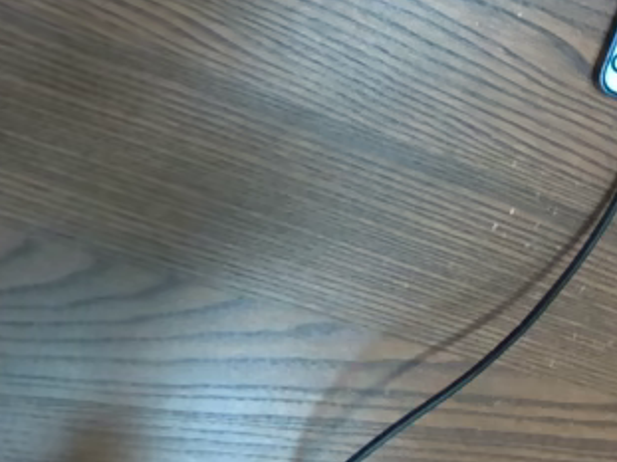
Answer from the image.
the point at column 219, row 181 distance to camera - 28.6 cm.
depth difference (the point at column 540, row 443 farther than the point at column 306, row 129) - 6.1 cm.
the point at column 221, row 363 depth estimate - 31.1 cm.
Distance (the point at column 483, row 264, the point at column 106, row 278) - 17.6 cm.
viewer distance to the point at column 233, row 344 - 30.9 cm.
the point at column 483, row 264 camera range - 30.9 cm.
